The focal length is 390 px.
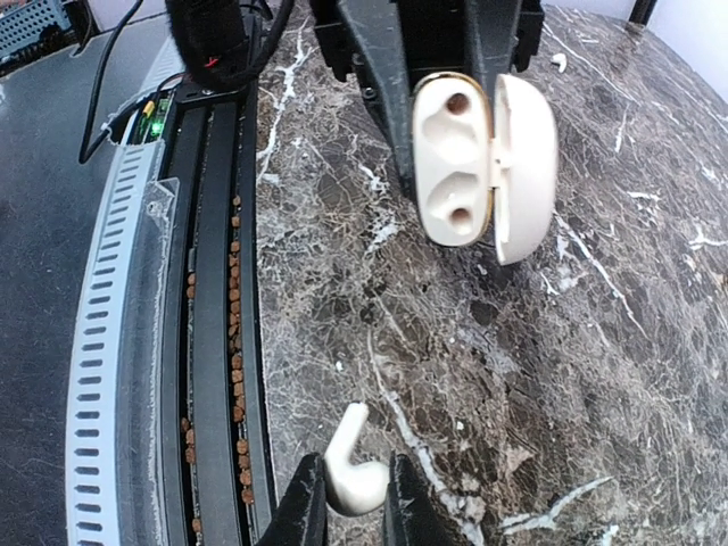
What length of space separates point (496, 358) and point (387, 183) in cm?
13.9

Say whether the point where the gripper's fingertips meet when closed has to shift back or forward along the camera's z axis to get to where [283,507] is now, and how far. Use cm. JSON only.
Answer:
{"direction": "back", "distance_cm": 2.6}

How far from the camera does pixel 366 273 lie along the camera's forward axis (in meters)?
0.23

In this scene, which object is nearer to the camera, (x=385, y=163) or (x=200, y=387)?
(x=200, y=387)

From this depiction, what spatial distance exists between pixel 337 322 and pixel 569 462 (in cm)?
15.3

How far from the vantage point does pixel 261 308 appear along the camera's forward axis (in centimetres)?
22.0

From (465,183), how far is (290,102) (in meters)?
0.26

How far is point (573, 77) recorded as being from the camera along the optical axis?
0.36 meters

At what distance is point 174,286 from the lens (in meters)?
0.23

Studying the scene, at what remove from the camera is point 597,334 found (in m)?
0.21

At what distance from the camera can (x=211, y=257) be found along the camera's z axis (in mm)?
238

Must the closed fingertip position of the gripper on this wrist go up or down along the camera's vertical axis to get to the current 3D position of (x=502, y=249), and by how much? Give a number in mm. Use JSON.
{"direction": "up", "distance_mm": 59}

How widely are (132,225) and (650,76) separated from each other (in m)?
0.63

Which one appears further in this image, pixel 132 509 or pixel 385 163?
pixel 385 163

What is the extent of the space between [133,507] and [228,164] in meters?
0.24

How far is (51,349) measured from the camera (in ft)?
0.66

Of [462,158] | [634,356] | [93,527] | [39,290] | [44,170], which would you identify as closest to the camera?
[462,158]

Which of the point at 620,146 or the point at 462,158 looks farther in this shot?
the point at 620,146

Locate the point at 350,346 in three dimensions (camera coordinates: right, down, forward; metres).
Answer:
(-0.001, 0.039, 0.209)

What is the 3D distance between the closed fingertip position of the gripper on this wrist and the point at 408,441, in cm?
9.9

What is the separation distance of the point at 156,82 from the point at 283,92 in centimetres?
15.2

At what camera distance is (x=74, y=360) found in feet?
0.65

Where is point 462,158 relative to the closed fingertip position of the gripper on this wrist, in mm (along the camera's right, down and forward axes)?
(30, -84, 10)

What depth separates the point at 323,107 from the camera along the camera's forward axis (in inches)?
12.33

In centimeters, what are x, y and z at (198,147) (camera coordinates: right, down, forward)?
(-12.6, -10.3, 29.0)

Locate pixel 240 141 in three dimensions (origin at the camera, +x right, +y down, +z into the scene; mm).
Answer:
(-93, -110, 301)

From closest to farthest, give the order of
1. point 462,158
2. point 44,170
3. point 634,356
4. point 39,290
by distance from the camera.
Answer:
1. point 462,158
2. point 634,356
3. point 39,290
4. point 44,170
